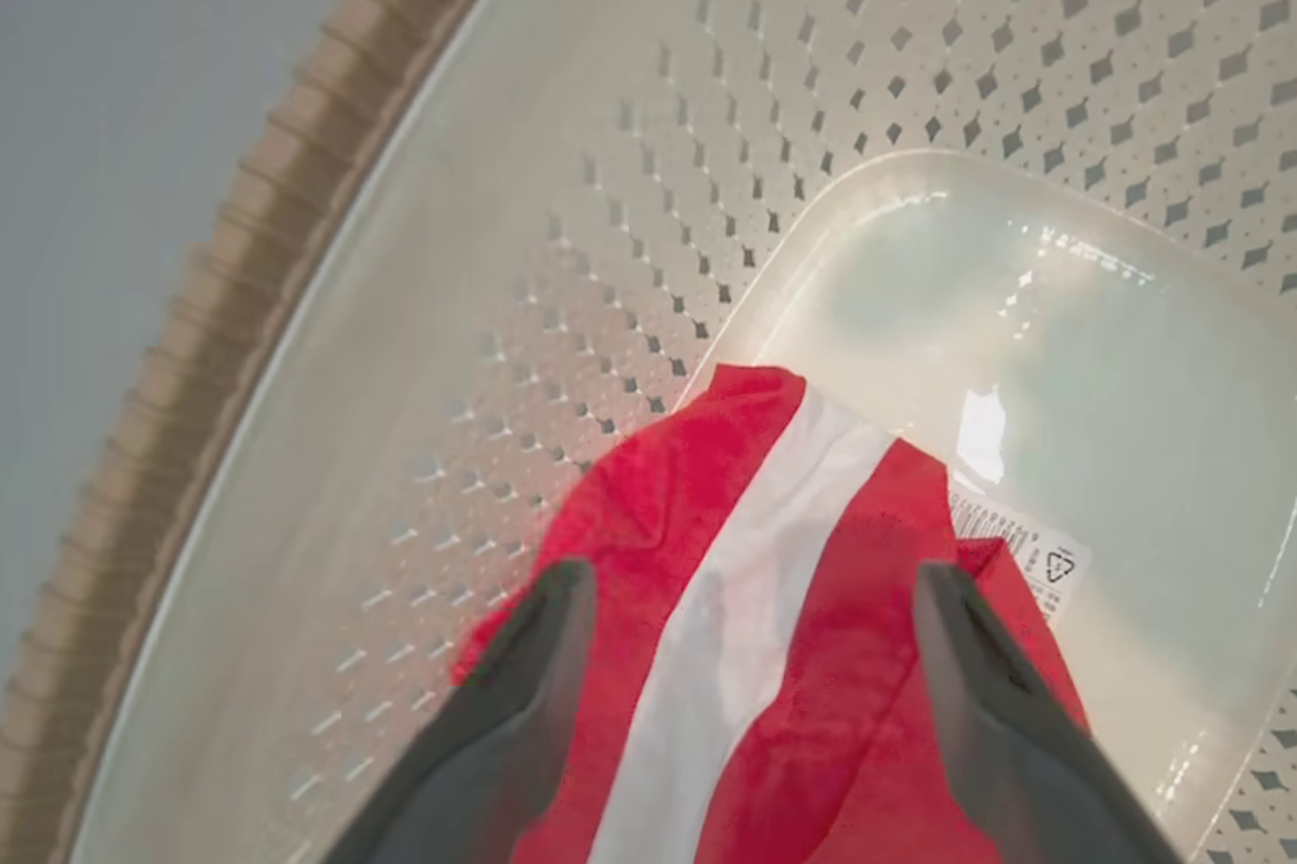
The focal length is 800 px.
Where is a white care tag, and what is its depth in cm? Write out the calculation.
Location: (1049, 554)
Endpoints: (972, 495), (1072, 590)
Apparent span = sqrt((1072 - 972)**2 + (590 - 495)**2) = 138 px
Real span ~ 4.1 cm
Depth = focal length * real span / apparent span = 800 * 4.1 / 138 = 23.8 cm
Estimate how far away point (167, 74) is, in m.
0.28
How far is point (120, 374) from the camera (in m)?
0.28
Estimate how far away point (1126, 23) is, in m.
0.17
